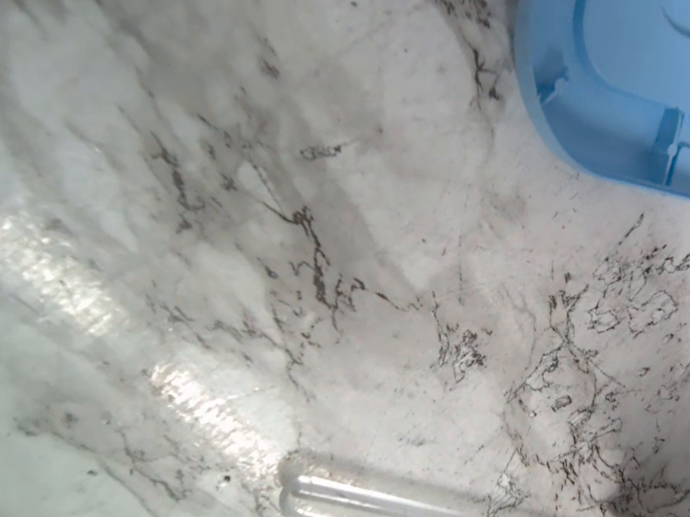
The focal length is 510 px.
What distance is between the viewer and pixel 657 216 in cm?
16.9

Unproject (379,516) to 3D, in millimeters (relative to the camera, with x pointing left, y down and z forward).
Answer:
(-13, 89, 185)

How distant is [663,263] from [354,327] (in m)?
0.12

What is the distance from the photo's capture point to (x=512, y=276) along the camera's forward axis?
168 mm

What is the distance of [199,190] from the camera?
0.496 feet

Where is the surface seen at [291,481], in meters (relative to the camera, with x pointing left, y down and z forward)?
(0.016, 0.070, 0.177)

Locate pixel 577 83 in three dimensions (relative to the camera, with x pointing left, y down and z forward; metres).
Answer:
(-0.072, -0.052, 0.150)

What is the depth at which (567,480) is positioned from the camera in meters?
0.20

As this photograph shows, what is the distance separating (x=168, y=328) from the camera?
0.16m

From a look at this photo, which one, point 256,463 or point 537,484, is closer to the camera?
point 256,463

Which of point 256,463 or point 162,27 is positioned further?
point 256,463

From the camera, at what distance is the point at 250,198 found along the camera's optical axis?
0.15 meters

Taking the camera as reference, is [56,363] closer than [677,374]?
Yes

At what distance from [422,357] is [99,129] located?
10.2 cm

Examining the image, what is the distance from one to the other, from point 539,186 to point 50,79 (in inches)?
5.00

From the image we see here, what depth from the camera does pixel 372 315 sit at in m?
0.17

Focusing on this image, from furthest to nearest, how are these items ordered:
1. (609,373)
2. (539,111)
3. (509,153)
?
(609,373) → (509,153) → (539,111)

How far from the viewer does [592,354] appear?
18.1 cm

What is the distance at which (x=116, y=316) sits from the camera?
0.16 meters

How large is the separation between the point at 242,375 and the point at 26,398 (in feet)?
0.16

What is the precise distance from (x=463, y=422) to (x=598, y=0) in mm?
139

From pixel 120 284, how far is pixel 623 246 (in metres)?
0.16

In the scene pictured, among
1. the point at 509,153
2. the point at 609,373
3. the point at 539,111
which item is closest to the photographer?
the point at 539,111
